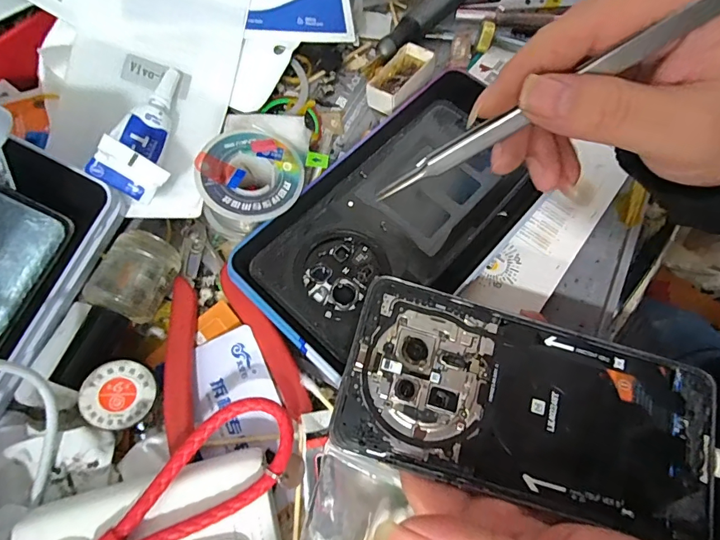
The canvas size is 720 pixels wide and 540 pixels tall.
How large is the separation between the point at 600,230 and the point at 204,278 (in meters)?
0.230

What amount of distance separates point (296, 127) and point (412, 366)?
0.149 metres

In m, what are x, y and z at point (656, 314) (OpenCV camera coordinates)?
(0.340, 0.051, 0.497)

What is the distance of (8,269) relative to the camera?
7.16 inches

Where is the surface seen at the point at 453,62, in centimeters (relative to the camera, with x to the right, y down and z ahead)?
(6.4, -14.2, 29.4)

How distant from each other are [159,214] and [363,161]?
0.372 feet

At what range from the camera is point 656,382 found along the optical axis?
19.1 centimetres

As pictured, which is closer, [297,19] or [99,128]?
[99,128]

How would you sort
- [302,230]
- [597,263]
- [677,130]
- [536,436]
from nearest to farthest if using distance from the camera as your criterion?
[677,130]
[536,436]
[302,230]
[597,263]

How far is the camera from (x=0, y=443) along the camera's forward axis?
0.625 feet

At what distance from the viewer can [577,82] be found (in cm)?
15.6

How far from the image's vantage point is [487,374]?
18.5 cm

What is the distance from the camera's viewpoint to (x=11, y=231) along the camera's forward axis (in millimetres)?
184

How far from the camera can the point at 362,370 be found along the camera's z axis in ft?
0.591

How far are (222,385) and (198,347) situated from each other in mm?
24

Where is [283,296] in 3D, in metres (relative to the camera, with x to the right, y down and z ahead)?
(-0.038, 0.013, 0.211)

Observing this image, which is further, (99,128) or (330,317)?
(99,128)

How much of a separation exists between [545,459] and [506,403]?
26 millimetres

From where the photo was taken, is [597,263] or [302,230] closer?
[302,230]

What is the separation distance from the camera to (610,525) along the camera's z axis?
0.558 ft

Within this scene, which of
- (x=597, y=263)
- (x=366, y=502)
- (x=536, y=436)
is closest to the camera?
(x=536, y=436)

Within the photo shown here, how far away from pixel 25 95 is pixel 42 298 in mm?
140

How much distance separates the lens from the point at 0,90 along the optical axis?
250 mm
